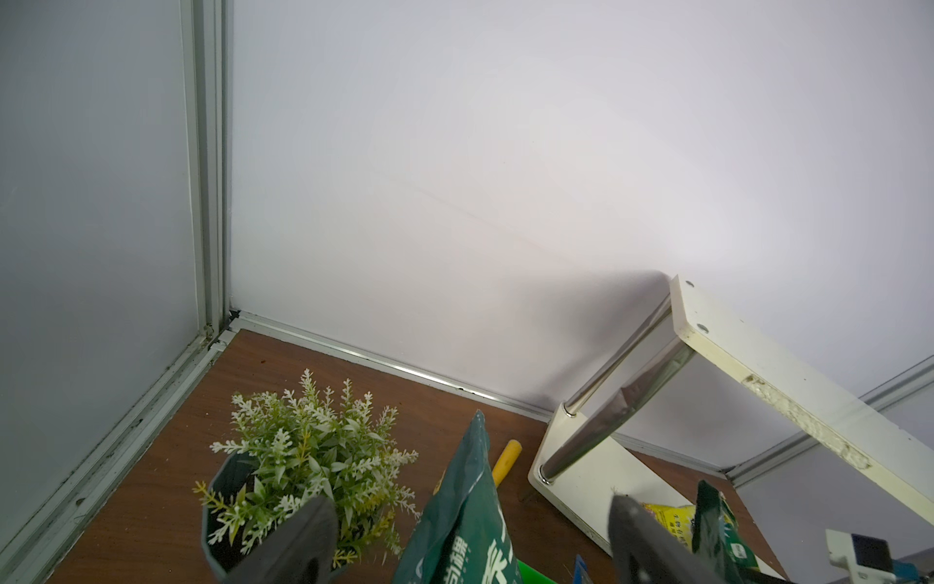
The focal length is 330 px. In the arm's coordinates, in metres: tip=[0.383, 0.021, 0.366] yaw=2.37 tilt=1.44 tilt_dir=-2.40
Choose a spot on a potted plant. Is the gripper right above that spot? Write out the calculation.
Potted plant: pixel (304, 454)
Where the gripper would land: below the picture
Gap right in the picture ≈ -0.057 m
Gap up in the picture ≈ 0.091 m
Picture right, in the arm's axes = (cos(yaw), sin(yaw)) = (cos(2.37), sin(2.37)) = (-0.717, 0.697)
Picture up, in the arm's axes = (-sin(yaw), cos(yaw)) = (-0.697, -0.717)
Move = gap right * picture right + gap up * picture up = -0.057 * (-0.717, 0.697) + 0.091 * (-0.697, -0.717) = (-0.023, -0.105) m
Goal = tip + move = (0.383, 0.021) + (-0.023, -0.105) = (0.360, -0.084) m
Length of the move = sqrt((-0.023)^2 + (-0.105)^2) = 0.107 m
Lined up (within 0.02 m)? 0.107 >= 0.02, so no
